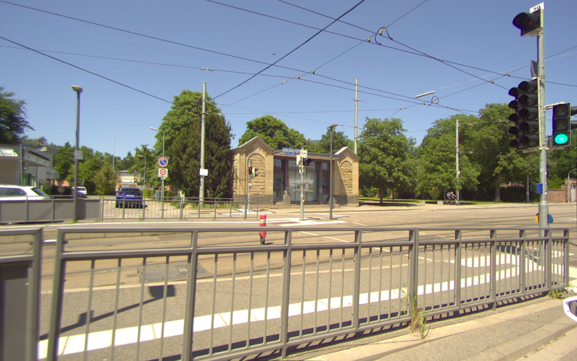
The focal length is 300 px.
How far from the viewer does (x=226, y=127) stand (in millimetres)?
23737

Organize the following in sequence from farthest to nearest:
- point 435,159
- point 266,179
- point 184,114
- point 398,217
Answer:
point 435,159, point 184,114, point 266,179, point 398,217

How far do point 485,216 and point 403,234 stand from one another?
1026 centimetres

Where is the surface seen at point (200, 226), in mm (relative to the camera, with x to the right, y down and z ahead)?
(-3180, 1483, 10391)

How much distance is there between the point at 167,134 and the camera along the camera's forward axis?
35062 mm

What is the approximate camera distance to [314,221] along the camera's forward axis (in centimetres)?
1307

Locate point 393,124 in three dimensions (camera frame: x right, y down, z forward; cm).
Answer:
(1128, -614, 3244)

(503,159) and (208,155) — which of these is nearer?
(208,155)

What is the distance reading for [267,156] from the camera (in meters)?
23.5

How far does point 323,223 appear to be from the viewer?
41.8ft

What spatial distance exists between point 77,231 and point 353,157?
76.4ft

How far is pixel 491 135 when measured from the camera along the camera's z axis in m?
40.4

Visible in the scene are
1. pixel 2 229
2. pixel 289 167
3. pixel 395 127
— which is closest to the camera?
pixel 2 229

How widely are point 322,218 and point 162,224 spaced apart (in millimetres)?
7393

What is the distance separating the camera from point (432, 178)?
36.4m

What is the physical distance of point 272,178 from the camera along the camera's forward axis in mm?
26560

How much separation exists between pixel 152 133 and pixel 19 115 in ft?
50.7

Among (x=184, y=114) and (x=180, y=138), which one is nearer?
(x=180, y=138)

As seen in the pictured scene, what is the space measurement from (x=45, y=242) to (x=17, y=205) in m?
3.60

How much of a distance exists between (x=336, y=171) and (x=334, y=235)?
707 inches

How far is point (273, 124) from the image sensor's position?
145 ft

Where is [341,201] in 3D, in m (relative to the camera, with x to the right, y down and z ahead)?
(4.65, 1.69, 27.28)

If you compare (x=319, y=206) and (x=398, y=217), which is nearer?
(x=398, y=217)
